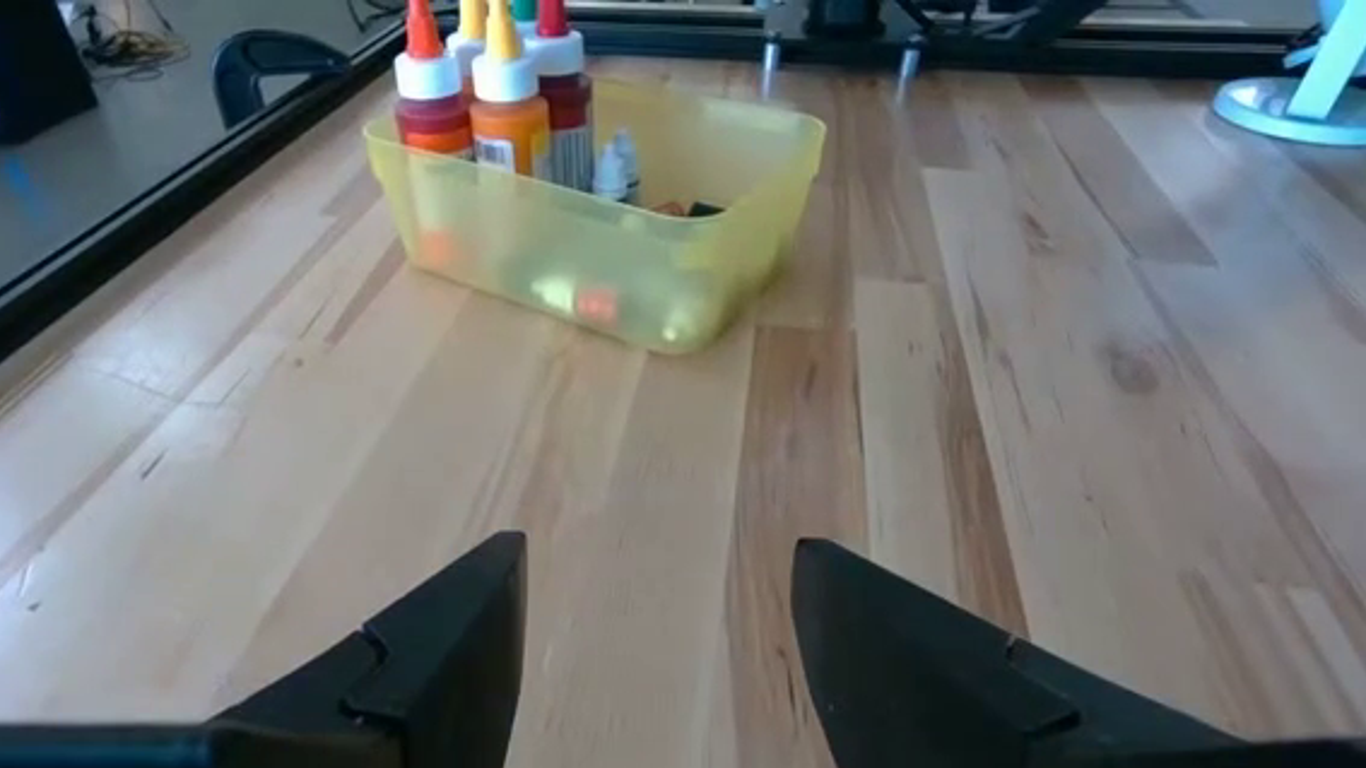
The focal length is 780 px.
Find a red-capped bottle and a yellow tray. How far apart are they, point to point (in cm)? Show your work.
Red-capped bottle: at (557, 49), depth ≈ 34.9 cm
Yellow tray: at (642, 275), depth ≈ 31.8 cm
Difference in the image plane ≈ 11.5 cm
Depth difference = 34.9 − 31.8 = 3.1 cm
Distance = √(difference in the image plane² + depth difference²) = √(11.5² + 3.1²) = 11.9 cm
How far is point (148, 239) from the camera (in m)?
0.42
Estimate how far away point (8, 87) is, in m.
2.79
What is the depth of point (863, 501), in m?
0.27
